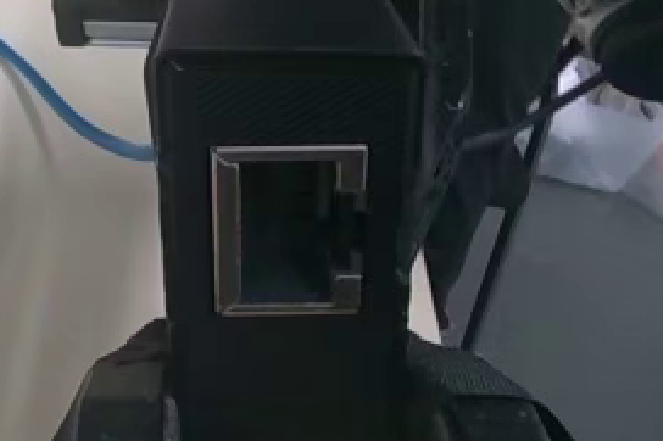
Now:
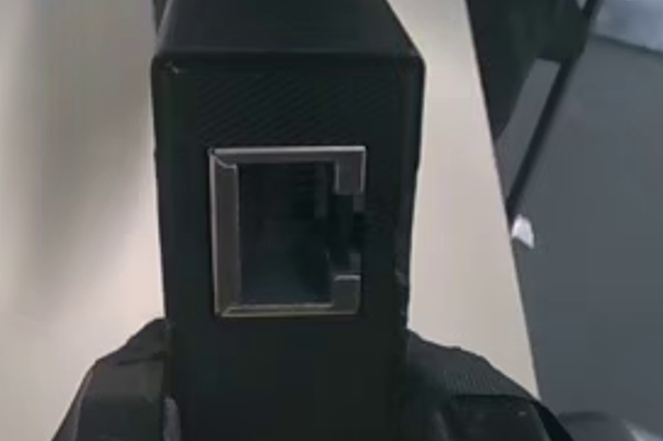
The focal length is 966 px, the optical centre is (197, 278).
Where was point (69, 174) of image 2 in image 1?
[20, 386]
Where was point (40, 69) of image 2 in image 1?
out of view
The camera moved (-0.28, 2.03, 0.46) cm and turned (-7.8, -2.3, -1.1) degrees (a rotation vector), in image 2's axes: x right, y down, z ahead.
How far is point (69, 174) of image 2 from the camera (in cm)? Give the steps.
Same point in image 1: (20, 386)
Lens distortion: small
Without the rotation = (20, 386) rotated by (7.8, 2.3, 1.1) degrees = (60, 251)
Disparity in y = 251 - 174 = 77 px
Pixels from centre = 251 - 278 = -27 px
Depth = (focal length * move down - pixels from centre * move ahead) / disparity = (966 * 2.03 - (-27) * 0.46) / 77 = (1960.98 - (-12.42)) / 77 = 1973.4 / 77 = 25.6 cm
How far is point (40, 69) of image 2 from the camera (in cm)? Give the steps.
Same point in image 1: out of view, so can't triangulate
Depth by eye ~ 27.8 cm
